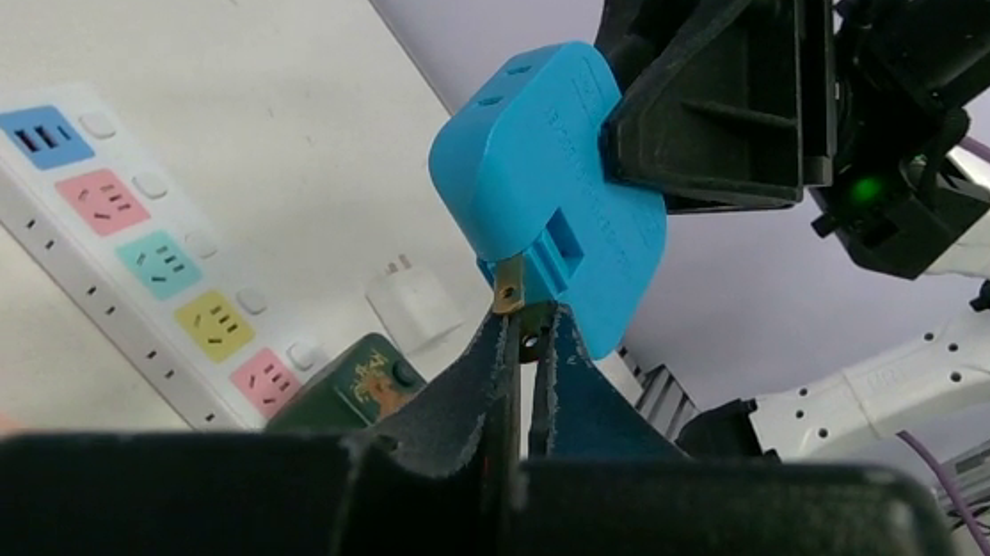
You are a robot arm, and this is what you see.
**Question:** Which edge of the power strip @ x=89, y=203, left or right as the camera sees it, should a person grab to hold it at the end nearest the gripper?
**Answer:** right

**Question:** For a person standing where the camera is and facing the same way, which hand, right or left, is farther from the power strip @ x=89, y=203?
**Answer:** right

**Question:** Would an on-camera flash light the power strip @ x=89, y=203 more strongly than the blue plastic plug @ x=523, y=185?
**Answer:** no

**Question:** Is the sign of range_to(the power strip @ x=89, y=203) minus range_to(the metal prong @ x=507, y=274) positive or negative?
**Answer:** positive

